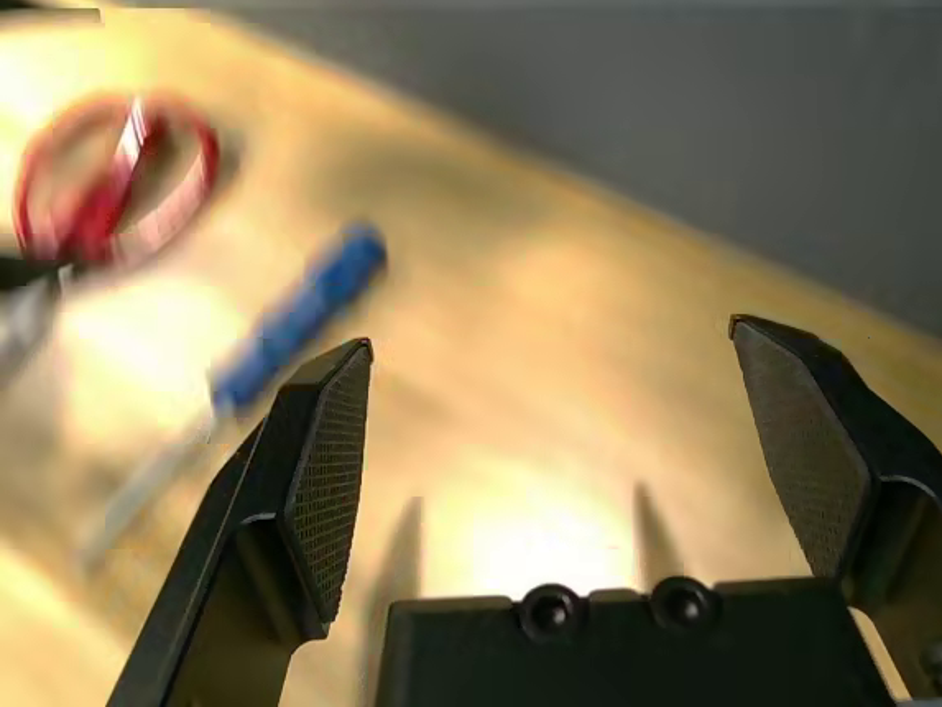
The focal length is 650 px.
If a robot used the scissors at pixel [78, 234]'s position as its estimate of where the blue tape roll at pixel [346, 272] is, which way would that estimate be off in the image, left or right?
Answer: left
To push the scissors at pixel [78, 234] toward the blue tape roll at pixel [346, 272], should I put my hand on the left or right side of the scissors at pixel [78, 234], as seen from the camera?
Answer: left
